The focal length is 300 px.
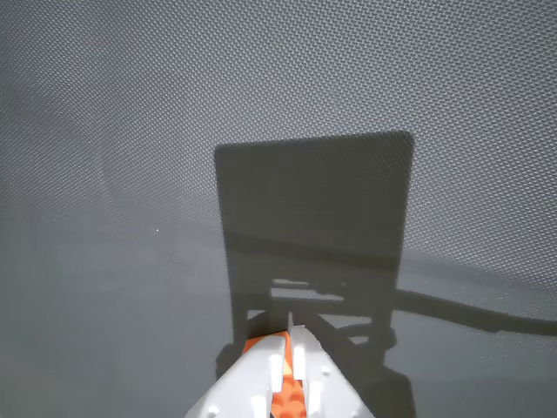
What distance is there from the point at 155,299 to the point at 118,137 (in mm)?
62

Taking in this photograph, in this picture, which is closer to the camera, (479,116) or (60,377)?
(479,116)

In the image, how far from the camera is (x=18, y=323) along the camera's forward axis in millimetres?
154

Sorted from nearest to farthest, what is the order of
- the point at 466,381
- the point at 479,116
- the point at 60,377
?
the point at 479,116 → the point at 466,381 → the point at 60,377

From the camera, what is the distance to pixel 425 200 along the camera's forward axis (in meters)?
0.079

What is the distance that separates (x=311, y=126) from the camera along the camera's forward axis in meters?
0.080

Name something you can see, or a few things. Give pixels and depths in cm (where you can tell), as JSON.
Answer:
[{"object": "mat", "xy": [130, 175], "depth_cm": 10.2}, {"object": "lego block", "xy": [287, 406]}]

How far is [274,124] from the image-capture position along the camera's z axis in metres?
0.082

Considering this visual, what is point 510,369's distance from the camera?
0.293 feet

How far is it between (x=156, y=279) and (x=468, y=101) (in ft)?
0.363

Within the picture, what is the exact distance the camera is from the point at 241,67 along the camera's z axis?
0.079 m

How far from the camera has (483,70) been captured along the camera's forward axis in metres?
0.065

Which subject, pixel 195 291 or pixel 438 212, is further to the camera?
pixel 195 291

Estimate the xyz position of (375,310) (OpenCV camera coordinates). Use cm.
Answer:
(3.8, 2.5, 9.4)

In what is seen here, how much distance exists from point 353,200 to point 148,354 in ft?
0.364

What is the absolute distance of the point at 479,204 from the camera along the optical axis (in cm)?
7.5

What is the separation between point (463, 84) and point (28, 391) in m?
0.251

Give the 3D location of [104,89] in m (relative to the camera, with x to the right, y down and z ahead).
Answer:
(-0.046, -0.043, 0.093)
